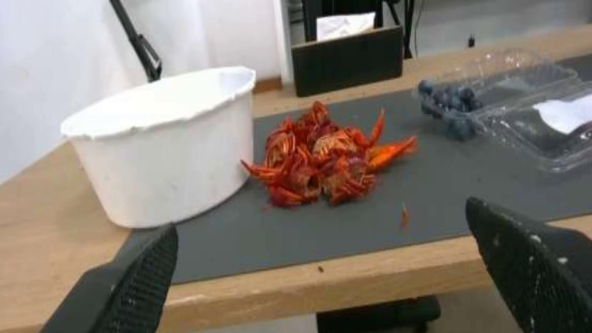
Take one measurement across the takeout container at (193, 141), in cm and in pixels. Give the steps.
Physical span ≈ 18.5 cm
Opposite edges: (87, 175), (252, 124)
Span in pixels = √((252 - 87)² + (175 - 124)²) = 173 px
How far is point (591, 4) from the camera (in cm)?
283.1
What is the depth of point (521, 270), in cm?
9.3
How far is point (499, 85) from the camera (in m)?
0.526
